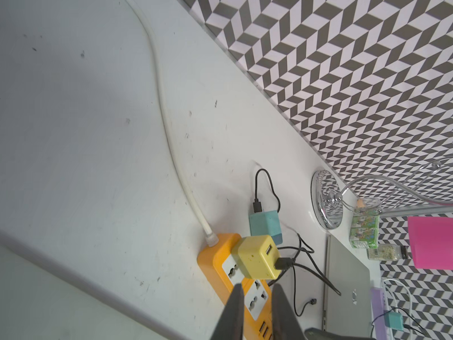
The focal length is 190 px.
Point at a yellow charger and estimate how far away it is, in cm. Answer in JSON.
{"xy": [256, 260], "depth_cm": 20.2}
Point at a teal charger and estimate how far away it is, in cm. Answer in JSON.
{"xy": [265, 227], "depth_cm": 28.3}
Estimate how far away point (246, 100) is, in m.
0.379
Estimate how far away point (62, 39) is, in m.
0.183
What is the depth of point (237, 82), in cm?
37.3
